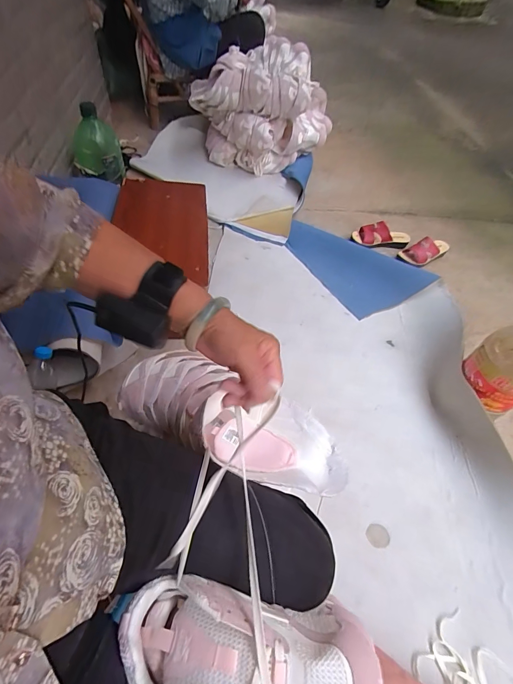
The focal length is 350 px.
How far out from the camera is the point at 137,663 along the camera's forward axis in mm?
297

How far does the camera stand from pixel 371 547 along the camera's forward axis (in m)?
0.724

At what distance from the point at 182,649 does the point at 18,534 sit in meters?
0.206

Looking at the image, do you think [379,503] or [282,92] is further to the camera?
[282,92]

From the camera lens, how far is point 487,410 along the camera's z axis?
2.865 feet

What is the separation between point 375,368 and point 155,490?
30.68 inches

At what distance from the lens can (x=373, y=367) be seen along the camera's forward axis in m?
0.987

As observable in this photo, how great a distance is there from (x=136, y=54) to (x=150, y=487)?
192.1cm

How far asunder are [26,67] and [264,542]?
139.4 centimetres

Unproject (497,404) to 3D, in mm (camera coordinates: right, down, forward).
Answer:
(557, 148, 849)

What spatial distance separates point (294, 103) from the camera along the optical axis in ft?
4.393

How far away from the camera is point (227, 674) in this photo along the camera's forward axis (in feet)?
0.948

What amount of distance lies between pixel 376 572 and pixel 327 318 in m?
0.672

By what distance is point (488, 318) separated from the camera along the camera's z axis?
121.3 centimetres

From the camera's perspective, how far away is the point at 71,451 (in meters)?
0.297

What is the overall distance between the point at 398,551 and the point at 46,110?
1.616 meters

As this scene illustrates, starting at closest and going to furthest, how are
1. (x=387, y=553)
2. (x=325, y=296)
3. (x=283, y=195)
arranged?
1. (x=387, y=553)
2. (x=325, y=296)
3. (x=283, y=195)

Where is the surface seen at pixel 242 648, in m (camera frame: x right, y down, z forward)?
(-0.013, 0.271, 0.298)

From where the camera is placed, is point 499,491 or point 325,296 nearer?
point 499,491

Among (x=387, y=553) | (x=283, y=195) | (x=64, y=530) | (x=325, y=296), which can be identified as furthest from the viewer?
(x=283, y=195)

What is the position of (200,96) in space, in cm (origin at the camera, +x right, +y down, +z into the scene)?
(-22.7, -96.0, 139.4)

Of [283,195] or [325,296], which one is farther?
[283,195]

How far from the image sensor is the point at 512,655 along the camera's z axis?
650 mm
